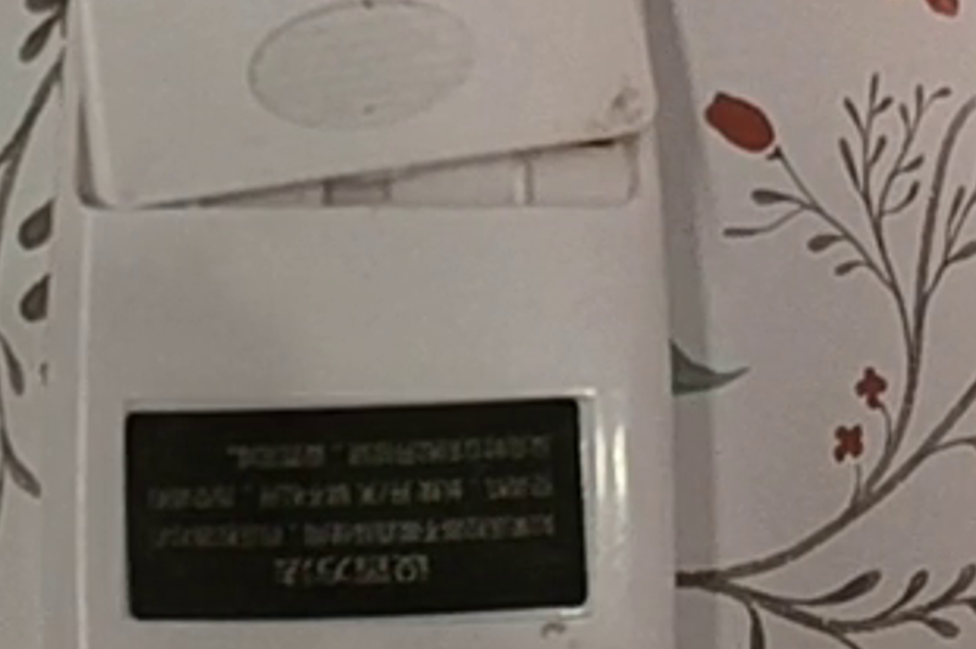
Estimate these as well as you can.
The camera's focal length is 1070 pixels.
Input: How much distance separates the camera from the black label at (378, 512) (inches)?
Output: The black label at (378, 512) sits about 3.3 in away.
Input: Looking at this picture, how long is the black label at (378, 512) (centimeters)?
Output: Around 3.6 cm long.
